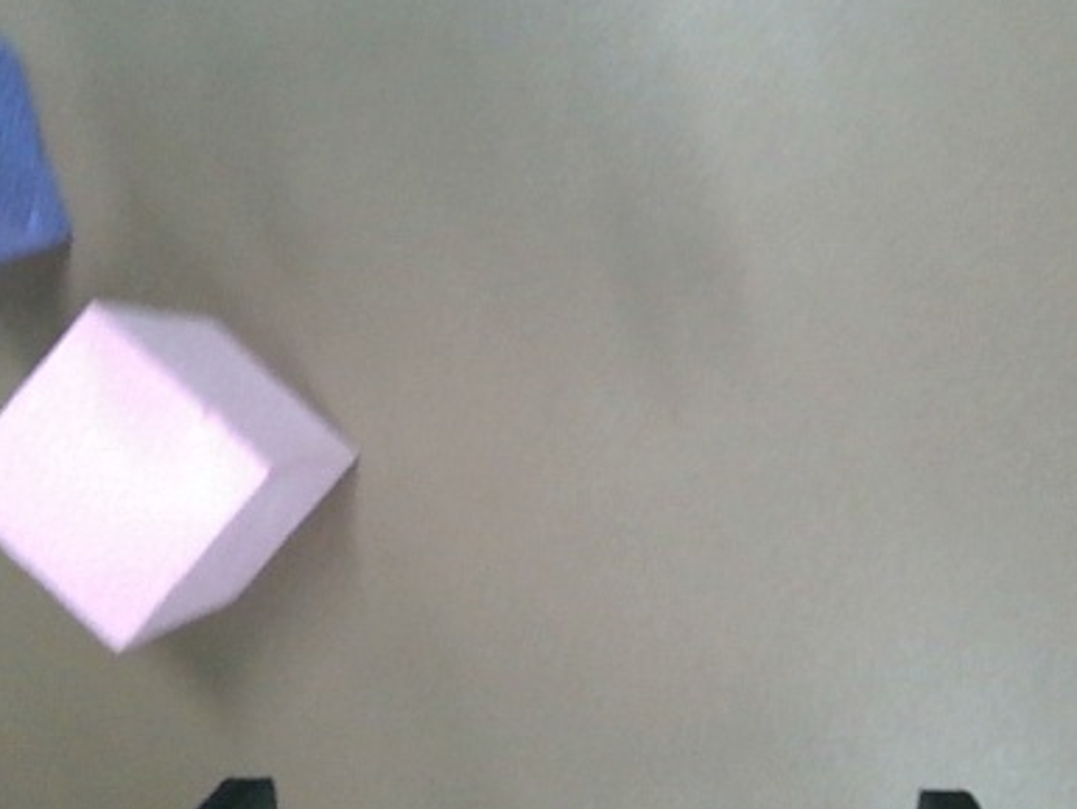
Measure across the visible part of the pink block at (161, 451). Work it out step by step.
Real size ≈ 8.0 cm
Endpoints: (43, 583), (247, 357)
Apparent size = √((247 − 43)² + (583 − 357)²) = 304 px
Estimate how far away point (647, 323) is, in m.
0.314
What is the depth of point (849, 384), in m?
0.312
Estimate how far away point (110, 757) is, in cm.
32.8
